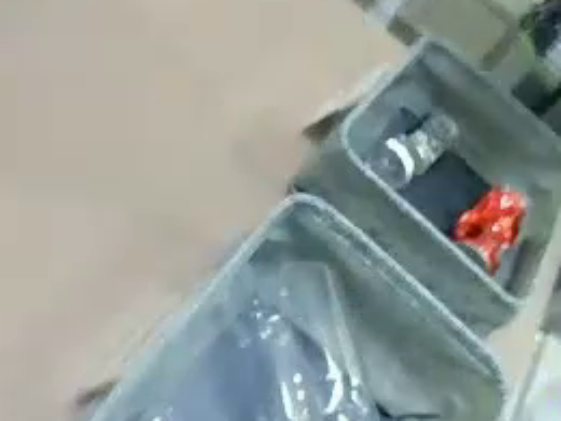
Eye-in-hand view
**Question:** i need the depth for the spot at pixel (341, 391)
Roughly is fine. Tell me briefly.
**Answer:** It's about 573 mm away.

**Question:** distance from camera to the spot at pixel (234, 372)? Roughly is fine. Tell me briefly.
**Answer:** The spot at pixel (234, 372) sits about 544 mm away.

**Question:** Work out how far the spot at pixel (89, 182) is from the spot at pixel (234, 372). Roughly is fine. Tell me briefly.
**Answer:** Just about 184 mm.

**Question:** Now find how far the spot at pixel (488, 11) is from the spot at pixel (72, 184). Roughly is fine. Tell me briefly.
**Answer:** Estimated: 3182 mm.

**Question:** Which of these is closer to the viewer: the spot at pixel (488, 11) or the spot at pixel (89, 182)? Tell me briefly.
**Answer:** That's the spot at pixel (89, 182).

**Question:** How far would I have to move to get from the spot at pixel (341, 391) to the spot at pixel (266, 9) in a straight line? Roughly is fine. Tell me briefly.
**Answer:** Best guess: 471 mm.

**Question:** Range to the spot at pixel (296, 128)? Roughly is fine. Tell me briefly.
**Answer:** It's 759 mm away.

